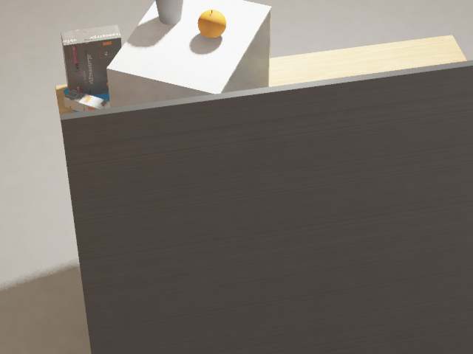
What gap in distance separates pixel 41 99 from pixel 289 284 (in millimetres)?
1777

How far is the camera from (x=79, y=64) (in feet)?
11.146

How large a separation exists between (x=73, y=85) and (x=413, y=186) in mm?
1066

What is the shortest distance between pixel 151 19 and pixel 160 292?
29.94 inches

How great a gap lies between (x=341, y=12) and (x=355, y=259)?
2.070m

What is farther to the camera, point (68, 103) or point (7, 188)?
point (7, 188)

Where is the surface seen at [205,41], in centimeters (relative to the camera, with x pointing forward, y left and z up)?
(317.9, 8.5, 36.9)

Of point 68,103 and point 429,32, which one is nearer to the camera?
point 68,103

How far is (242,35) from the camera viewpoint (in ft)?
10.504

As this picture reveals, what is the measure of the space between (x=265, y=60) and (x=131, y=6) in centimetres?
176.9

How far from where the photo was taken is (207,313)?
10.551 ft

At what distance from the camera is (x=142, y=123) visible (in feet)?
8.849

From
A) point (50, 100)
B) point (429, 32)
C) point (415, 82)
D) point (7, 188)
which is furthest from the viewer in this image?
point (429, 32)

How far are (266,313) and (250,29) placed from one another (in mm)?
795

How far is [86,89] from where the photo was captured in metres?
3.466

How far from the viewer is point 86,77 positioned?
343.7 cm

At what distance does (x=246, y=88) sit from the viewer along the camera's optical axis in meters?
3.502

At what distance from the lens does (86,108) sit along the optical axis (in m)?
3.407

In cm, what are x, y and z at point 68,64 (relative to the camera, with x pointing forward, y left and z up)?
(338.8, 48.7, 32.7)

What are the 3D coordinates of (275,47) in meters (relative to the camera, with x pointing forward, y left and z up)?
(4.854, -0.161, 0.539)

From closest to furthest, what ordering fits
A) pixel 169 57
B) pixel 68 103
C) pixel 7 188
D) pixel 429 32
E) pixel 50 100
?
pixel 169 57 < pixel 68 103 < pixel 7 188 < pixel 50 100 < pixel 429 32

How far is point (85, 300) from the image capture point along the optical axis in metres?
3.073

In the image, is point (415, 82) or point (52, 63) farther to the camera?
point (52, 63)
